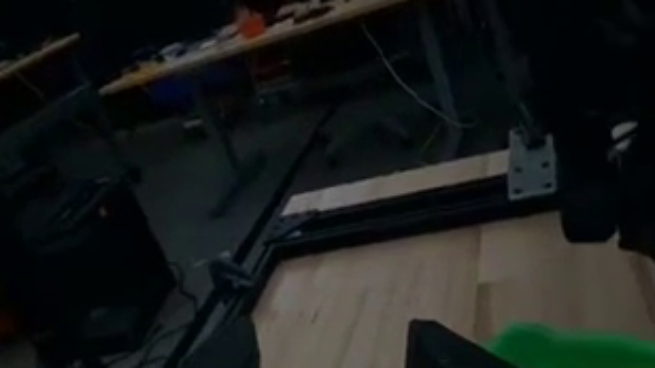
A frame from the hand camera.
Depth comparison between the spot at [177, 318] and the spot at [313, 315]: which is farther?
It would be the spot at [177, 318].
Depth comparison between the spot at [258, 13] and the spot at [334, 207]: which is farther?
It would be the spot at [258, 13].
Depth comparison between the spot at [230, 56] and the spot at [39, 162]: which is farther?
It would be the spot at [39, 162].
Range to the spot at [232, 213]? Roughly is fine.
Close to 3.4 m.
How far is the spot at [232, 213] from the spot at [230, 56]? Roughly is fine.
I'd say 0.8 m.
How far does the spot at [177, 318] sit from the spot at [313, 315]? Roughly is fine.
About 2.1 m.
